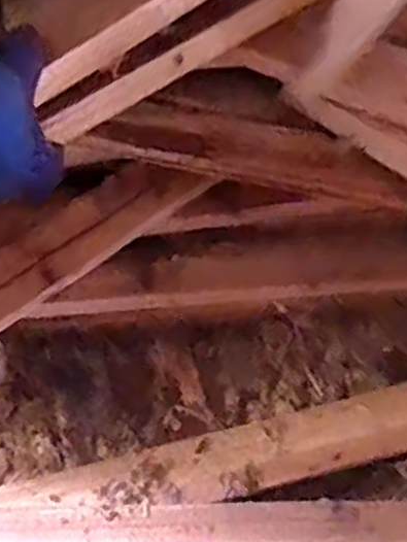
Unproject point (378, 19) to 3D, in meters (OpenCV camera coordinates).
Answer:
(0.103, -0.150, 0.478)

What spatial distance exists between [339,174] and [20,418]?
0.321 m

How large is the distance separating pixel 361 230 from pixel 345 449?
19.8 centimetres

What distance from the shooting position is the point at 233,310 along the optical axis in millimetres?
633

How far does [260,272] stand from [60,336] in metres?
0.179

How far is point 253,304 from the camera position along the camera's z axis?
25.02 inches

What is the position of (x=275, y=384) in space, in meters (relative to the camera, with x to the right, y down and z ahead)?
(0.060, 0.097, 0.638)

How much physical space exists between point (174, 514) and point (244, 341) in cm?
18.6

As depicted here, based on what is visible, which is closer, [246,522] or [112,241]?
[246,522]

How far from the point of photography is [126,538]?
49.5 cm

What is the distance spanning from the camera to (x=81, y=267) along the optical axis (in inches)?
23.63

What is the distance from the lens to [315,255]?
66.2 centimetres

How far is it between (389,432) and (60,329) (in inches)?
10.95

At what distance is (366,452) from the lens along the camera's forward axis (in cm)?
58.7

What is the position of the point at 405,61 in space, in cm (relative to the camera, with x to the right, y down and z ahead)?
(14.5, -15.1, 57.9)

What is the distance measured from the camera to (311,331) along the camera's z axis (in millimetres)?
650

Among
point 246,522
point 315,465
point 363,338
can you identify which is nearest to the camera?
point 246,522

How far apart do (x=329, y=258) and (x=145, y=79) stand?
9.42 inches

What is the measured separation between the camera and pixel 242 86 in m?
0.587

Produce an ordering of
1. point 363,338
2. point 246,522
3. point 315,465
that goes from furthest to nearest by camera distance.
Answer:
1. point 363,338
2. point 315,465
3. point 246,522

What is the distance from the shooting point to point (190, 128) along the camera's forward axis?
590 mm

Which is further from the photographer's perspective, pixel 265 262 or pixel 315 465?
pixel 265 262
